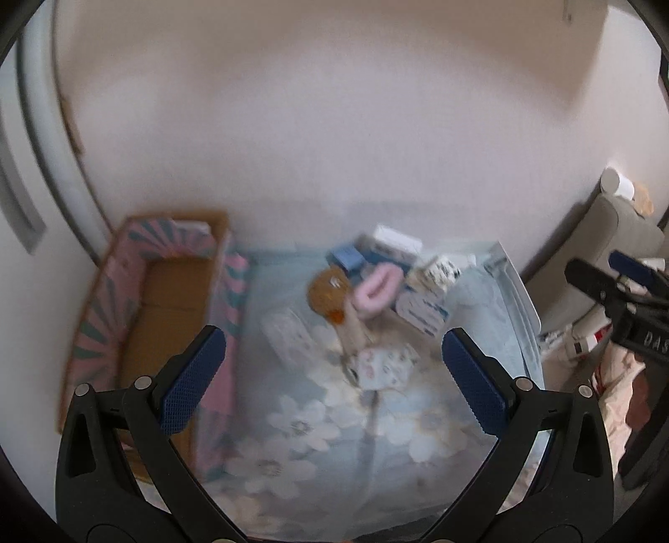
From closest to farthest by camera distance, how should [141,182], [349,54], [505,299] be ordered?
[349,54]
[141,182]
[505,299]

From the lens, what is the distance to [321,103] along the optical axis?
0.785 ft

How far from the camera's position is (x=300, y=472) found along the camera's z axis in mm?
231

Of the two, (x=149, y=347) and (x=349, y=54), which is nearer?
(x=349, y=54)

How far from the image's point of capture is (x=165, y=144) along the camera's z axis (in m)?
0.240

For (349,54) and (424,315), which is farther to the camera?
(424,315)

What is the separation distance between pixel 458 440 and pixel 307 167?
416 mm

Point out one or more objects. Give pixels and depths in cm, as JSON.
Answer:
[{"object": "cardboard box", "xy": [167, 301], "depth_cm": 33.7}, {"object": "pale blue floral cloth", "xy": [335, 451], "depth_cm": 25.3}, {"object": "brown plush toy", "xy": [328, 290], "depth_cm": 35.6}, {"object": "small printed pouch", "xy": [387, 368], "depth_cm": 32.4}]

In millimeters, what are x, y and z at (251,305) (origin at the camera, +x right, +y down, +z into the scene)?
(-119, 53, 369)

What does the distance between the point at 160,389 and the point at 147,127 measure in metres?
0.310

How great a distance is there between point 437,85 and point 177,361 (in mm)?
341

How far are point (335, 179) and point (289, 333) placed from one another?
0.217m

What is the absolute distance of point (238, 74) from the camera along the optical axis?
0.647ft

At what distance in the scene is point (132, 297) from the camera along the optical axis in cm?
31.0

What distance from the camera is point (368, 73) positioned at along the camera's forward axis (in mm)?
214

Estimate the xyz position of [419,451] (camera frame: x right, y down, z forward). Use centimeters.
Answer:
(11.4, 23.3, 25.5)

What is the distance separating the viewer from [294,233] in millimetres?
388

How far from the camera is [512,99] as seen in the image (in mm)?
228
